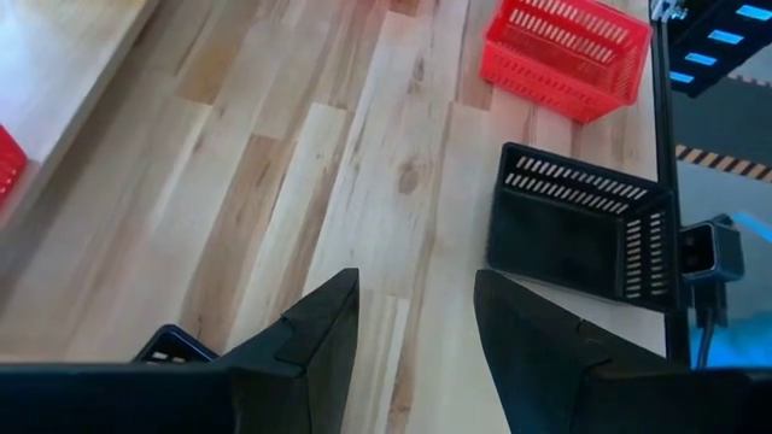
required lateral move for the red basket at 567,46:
Right.
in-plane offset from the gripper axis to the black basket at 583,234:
Right 17.4 cm, down 8.3 cm.
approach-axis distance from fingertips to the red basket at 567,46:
38.9 cm.
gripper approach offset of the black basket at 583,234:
24.8 cm.
